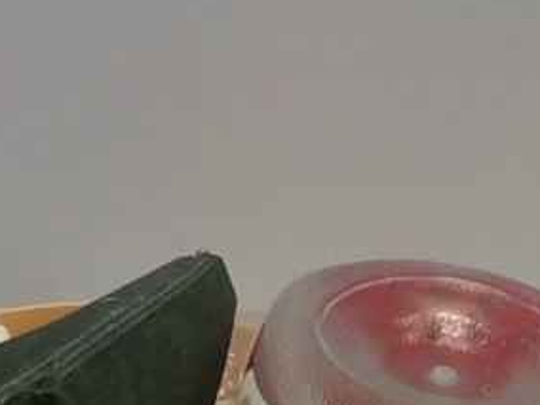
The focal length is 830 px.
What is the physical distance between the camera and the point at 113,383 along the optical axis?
11.1 centimetres

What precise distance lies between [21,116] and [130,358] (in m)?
0.386

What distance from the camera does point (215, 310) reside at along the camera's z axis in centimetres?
14.9

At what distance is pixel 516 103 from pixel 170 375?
0.313 metres

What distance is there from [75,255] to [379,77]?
0.226 m

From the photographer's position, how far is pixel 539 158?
16.35 inches

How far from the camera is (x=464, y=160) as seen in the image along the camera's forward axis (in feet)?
1.404

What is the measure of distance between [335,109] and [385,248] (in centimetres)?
9.3

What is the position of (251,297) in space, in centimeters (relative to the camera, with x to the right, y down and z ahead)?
(-0.8, 5.8, 52.1)

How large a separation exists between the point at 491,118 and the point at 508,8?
2.40 inches

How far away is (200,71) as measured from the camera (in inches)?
17.15

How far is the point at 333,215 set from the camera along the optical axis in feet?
1.541

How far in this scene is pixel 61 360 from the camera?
102 millimetres

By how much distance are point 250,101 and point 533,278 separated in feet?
0.618

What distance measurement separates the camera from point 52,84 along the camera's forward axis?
0.463 metres

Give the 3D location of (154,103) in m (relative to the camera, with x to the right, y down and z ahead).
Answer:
(-0.057, -0.052, 0.454)

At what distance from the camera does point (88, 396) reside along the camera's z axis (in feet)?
0.345

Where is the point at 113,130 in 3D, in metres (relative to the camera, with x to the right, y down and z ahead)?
(-0.080, -0.039, 0.471)
